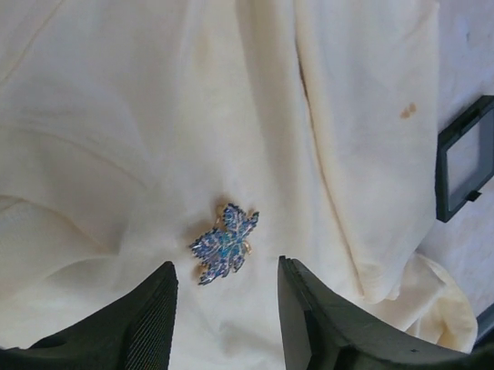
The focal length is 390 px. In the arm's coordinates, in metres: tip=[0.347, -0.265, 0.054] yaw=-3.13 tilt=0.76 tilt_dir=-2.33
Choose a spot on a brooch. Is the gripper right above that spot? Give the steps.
Brooch: pixel (225, 244)
Going straight down, the gripper lands at: (192, 242)
Error right in the picture ~ 0.017 m
Error up in the picture ~ -0.005 m
Picture right, in the arm's axes = (cos(yaw), sin(yaw)) = (cos(-3.13), sin(-3.13)) = (-1.000, -0.012)
Picture up, in the arm's axes = (-sin(yaw), cos(yaw)) = (0.012, -1.000)
Move = error right * picture right + error up * picture up = 0.017 * (-1.000, -0.012) + (-0.005) * (0.012, -1.000) = (-0.017, 0.005) m
Goal = tip + move = (0.347, -0.265) + (-0.017, 0.005) = (0.330, -0.260) m
Distance to move = sqrt((-0.017)**2 + 0.005**2) = 0.018 m
Lined up (within 0.02 m)? 0.018 < 0.02, so yes
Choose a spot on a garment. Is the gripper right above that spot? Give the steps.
Garment: pixel (66, 136)
Going straight down, the gripper lands at: (192, 242)
Error right in the picture ~ -0.049 m
Error up in the picture ~ 0.052 m
Picture right, in the arm's axes = (cos(yaw), sin(yaw)) = (cos(-3.13), sin(-3.13)) = (-1.000, -0.012)
Picture up, in the arm's axes = (-sin(yaw), cos(yaw)) = (0.012, -1.000)
Move = error right * picture right + error up * picture up = -0.049 * (-1.000, -0.012) + 0.052 * (0.012, -1.000) = (0.050, -0.051) m
Goal = tip + move = (0.347, -0.265) + (0.050, -0.051) = (0.397, -0.316) m
Distance to move = sqrt(0.050**2 + (-0.051)**2) = 0.071 m
Lined up (within 0.02 m)? 0.071 >= 0.02, so no
